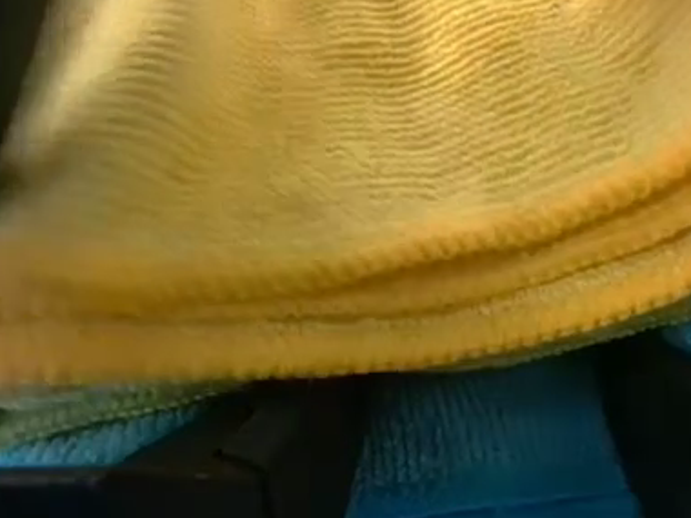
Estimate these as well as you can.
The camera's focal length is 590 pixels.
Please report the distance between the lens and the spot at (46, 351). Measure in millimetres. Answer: 68
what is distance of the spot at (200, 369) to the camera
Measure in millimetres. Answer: 71
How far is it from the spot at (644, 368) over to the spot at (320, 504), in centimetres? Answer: 5.0
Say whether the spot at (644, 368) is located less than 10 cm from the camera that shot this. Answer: Yep.
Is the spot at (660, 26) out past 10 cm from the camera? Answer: Nope.
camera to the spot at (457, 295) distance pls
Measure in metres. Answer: 0.071
